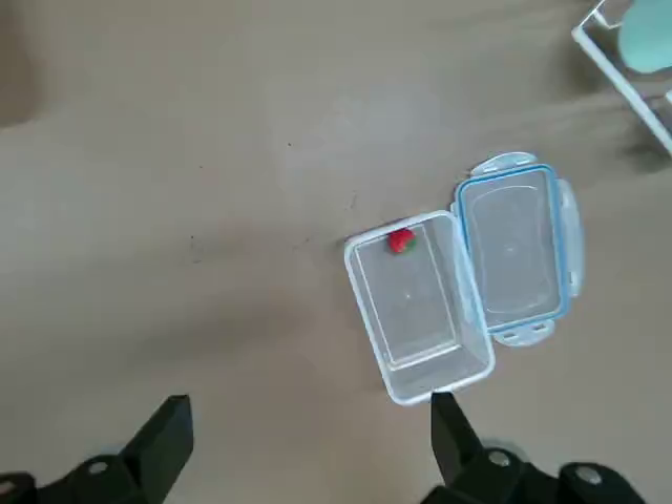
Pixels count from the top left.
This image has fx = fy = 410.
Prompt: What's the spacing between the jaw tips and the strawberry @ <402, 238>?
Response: 13.1 in.

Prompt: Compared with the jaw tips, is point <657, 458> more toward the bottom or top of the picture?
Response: Bottom.

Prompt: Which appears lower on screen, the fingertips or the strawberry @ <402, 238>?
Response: The fingertips.

